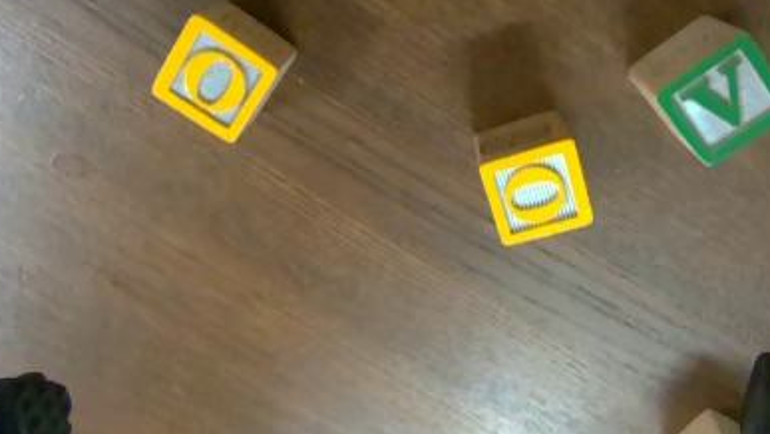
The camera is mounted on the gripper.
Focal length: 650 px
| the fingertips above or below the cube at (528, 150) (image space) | Below. |
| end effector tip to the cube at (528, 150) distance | 12 centimeters. |
